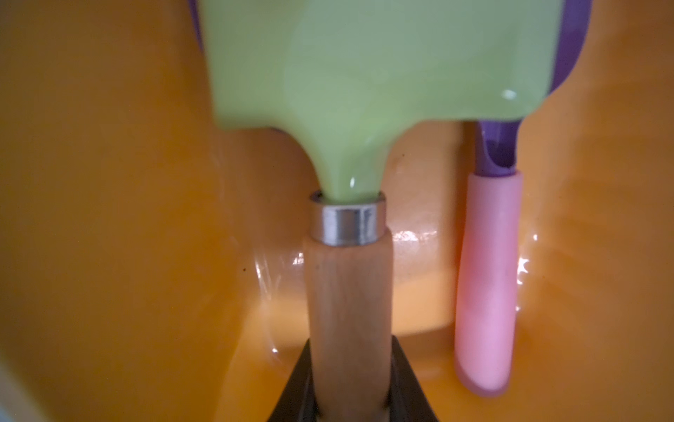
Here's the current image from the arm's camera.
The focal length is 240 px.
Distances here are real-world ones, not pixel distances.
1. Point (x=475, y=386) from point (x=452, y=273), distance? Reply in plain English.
I'd say 0.057 metres.
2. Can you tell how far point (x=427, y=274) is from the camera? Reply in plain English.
Close to 0.115 metres.
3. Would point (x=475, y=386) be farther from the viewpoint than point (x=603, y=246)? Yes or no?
yes
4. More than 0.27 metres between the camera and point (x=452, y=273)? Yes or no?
no
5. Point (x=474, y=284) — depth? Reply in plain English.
0.105 metres, roughly.
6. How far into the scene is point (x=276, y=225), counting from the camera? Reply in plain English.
That's 0.100 metres.
